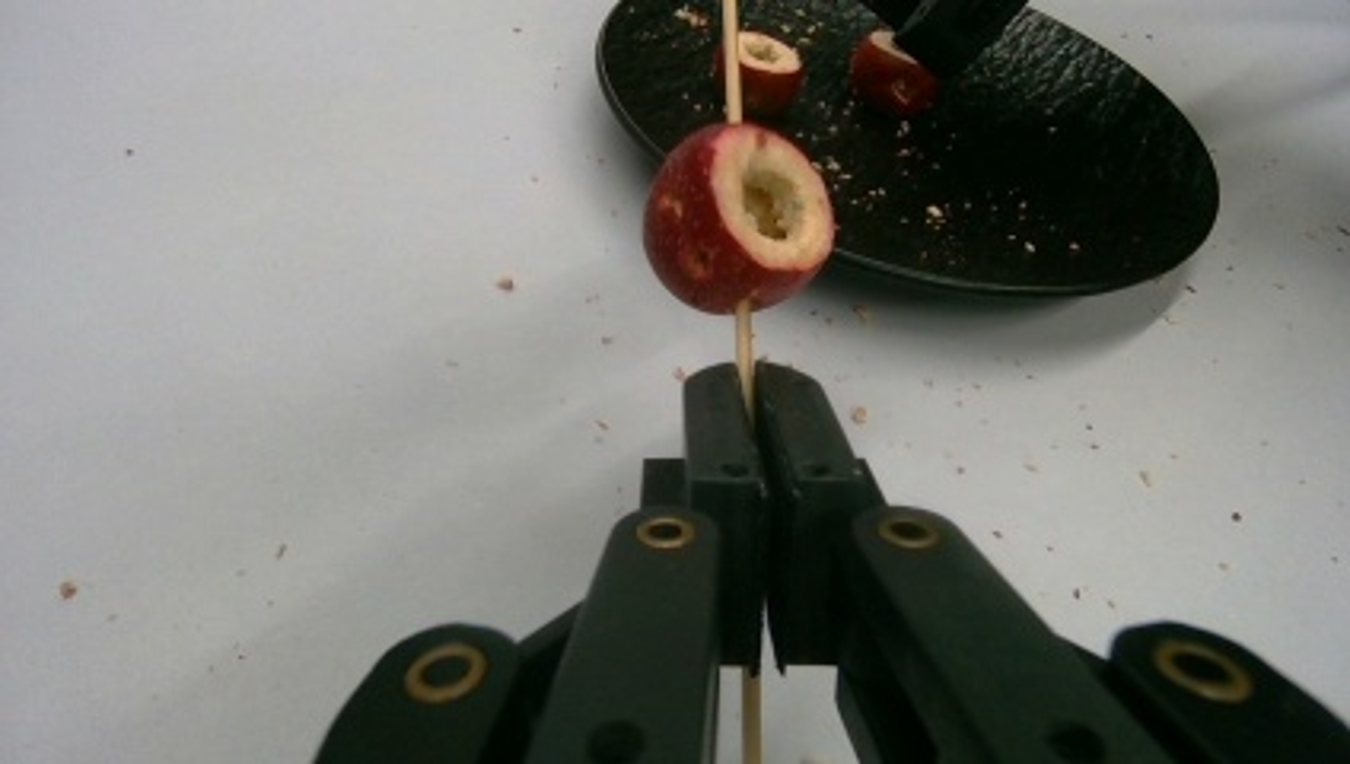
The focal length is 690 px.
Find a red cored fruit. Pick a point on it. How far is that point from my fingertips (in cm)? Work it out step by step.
Where the fingertips would meet: pixel (734, 428), depth ≈ 11.4 cm
Red cored fruit: pixel (737, 221), depth ≈ 8.6 cm
Ahead = object depth − fingertip depth = 8.6 − 11.4 = -2.8 cm
Right of the fingertips ≈ -0.2 cm
Down from the fingertips ≈ -2.8 cm
Distance = √(ahead² + right² + down²) = √((-2.8)² + (-0.2)² + (-2.8)²) = 4.0 cm
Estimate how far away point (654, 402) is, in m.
0.166
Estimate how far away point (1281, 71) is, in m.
0.337
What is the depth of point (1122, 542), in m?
0.156
